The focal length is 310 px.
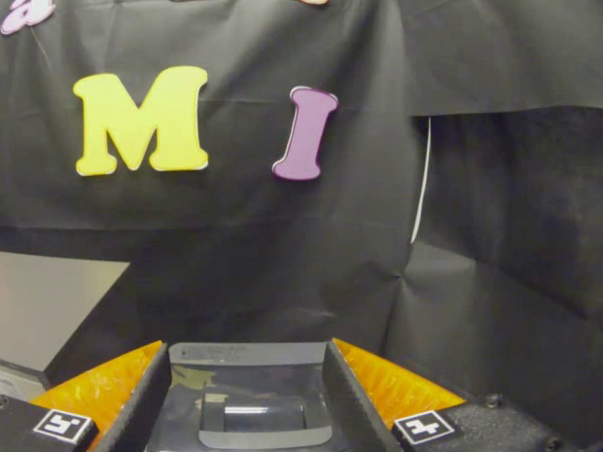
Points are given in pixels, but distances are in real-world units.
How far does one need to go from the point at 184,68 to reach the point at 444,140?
29.44 inches

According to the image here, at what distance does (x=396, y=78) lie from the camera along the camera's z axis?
2.603 feet

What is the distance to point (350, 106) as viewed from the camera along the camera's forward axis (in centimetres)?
79.7

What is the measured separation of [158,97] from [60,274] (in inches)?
20.93

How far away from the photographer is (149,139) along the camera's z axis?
26.88 inches

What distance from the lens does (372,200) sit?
85.8cm

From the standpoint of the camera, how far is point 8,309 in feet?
0.871

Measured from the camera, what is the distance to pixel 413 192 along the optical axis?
0.872 m

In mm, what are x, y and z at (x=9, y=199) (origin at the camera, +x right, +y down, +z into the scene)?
(-846, -91, 613)

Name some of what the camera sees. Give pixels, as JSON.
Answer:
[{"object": "washing machine", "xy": [245, 445]}]

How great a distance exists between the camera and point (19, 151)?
0.586 meters

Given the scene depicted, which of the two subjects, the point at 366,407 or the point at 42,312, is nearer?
the point at 366,407

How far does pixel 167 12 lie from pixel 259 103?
1.341 ft

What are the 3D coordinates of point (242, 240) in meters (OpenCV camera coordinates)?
(-0.159, 0.046, 0.843)

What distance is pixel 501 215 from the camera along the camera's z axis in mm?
683

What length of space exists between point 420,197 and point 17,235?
123.8 centimetres

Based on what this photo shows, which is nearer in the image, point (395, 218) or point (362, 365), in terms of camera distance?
point (362, 365)

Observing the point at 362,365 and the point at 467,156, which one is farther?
the point at 467,156
